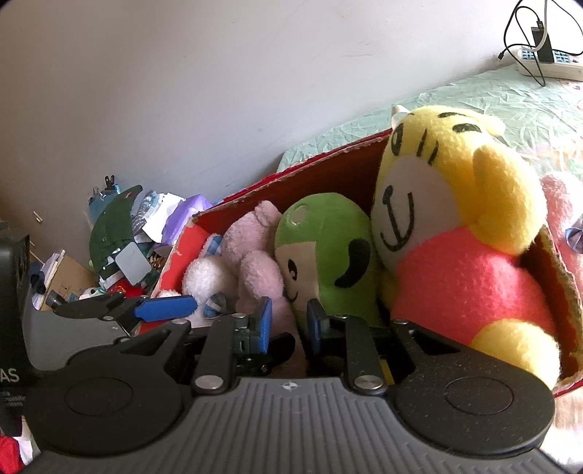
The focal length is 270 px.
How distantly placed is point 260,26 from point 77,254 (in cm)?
158.4

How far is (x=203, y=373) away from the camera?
57 mm

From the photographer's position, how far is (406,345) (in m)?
0.07

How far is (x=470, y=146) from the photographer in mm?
98

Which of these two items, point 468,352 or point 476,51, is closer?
point 468,352

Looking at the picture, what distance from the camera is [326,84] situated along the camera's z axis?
0.51 m

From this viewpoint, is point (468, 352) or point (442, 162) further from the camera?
point (442, 162)

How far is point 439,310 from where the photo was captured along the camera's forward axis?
100 millimetres

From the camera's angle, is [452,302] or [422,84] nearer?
[452,302]

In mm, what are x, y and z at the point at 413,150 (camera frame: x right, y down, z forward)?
(62, -44, 124)

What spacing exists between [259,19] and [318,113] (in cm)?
25.5

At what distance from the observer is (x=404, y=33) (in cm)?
39.5

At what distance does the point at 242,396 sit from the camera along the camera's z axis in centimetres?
5.1

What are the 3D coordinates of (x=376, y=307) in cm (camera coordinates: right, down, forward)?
(5.5, 4.7, 16.6)

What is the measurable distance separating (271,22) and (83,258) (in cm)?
158.3

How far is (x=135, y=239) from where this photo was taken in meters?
0.57

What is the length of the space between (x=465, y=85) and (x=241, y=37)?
0.47m

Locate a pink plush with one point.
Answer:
(561, 204)
